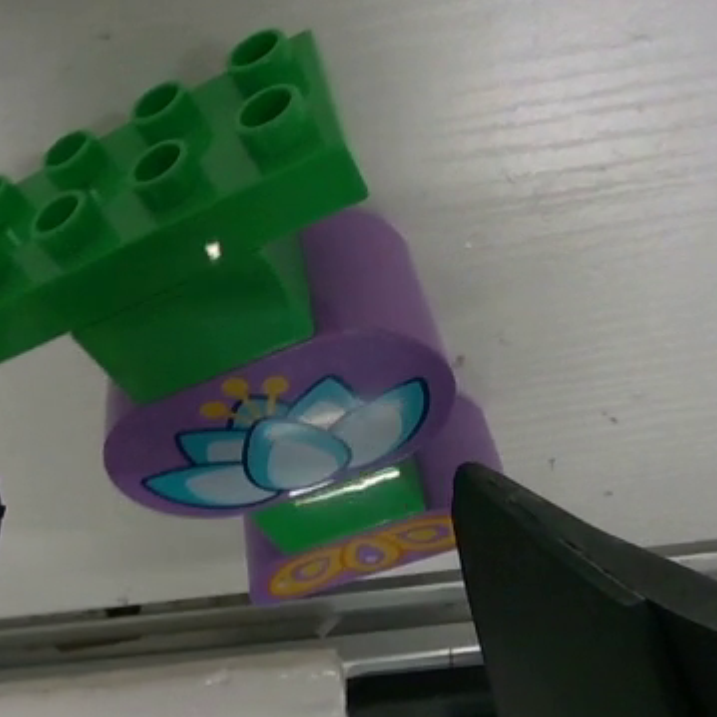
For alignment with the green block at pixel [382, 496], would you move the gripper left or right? Right
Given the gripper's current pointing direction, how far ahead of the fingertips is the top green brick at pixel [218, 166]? 0.9 cm
